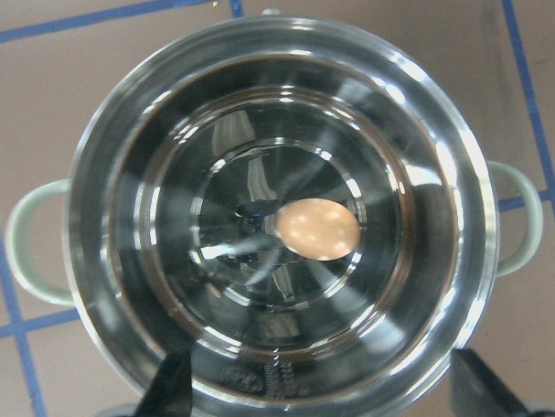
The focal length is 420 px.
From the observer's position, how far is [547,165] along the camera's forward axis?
0.37m

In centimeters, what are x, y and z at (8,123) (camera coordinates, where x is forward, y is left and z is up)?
(34.8, 21.9, 6.9)

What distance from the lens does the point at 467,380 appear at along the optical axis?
0.429 ft

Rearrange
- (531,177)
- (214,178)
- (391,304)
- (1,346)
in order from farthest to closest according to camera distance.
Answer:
(531,177) → (1,346) → (214,178) → (391,304)

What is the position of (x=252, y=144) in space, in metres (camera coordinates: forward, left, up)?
(0.314, 0.018, 0.048)

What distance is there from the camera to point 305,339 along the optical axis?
30.7 cm

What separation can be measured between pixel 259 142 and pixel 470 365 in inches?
8.68

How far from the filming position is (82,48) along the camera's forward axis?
13.79 inches

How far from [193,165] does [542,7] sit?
342 mm

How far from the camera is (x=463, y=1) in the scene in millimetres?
368

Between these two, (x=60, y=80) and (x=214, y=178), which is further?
(x=60, y=80)

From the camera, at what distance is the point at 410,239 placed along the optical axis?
29.2cm

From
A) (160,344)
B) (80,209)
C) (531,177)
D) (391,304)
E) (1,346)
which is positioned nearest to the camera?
(80,209)

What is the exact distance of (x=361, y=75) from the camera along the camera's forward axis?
0.800ft

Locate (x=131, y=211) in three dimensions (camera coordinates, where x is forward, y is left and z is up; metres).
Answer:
(0.272, 0.093, -0.002)

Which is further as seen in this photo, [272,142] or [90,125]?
[272,142]

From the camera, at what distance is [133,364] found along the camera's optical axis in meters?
0.23

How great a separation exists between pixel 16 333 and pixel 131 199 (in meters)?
0.18

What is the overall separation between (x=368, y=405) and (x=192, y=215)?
172 mm

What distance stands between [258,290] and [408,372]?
125 mm

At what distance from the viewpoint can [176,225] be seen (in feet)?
1.00

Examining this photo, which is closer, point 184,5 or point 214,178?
point 214,178

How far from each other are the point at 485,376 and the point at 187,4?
13.71 inches
